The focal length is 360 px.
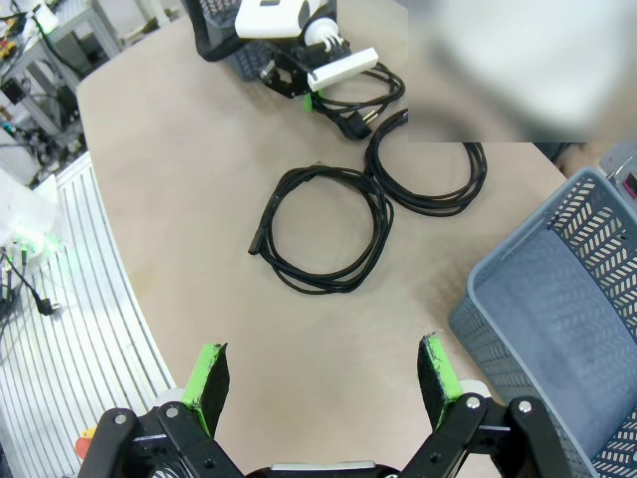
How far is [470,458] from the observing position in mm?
324

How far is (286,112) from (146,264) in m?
0.308

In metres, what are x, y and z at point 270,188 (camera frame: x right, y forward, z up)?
(-0.066, 0.481, 0.077)

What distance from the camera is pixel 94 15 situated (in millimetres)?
991

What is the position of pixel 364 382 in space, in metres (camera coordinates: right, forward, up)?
(0.050, 0.372, -0.149)

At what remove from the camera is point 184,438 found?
0.080m

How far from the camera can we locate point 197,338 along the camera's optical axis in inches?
16.24

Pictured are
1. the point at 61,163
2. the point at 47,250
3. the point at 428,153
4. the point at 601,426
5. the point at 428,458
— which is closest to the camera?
the point at 428,458

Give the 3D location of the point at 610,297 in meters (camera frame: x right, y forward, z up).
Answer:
(0.380, 0.356, -0.067)

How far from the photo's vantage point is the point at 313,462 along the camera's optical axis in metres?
0.343

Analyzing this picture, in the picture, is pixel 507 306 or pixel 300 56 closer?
pixel 300 56

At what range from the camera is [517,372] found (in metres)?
0.262

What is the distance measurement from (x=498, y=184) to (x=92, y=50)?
2.201 metres

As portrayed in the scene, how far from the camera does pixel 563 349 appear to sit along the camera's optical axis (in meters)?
0.351

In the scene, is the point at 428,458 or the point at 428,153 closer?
the point at 428,458

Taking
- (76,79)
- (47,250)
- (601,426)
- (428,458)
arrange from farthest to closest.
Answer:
(76,79) > (47,250) > (601,426) > (428,458)

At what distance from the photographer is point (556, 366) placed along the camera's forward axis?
0.345 metres

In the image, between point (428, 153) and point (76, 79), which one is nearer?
point (428, 153)

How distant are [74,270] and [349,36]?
724mm

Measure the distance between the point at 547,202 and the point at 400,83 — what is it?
331mm

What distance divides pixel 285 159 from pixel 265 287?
0.185m

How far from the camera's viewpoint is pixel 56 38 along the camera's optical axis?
0.962 meters

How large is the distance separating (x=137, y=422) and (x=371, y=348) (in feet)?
1.073
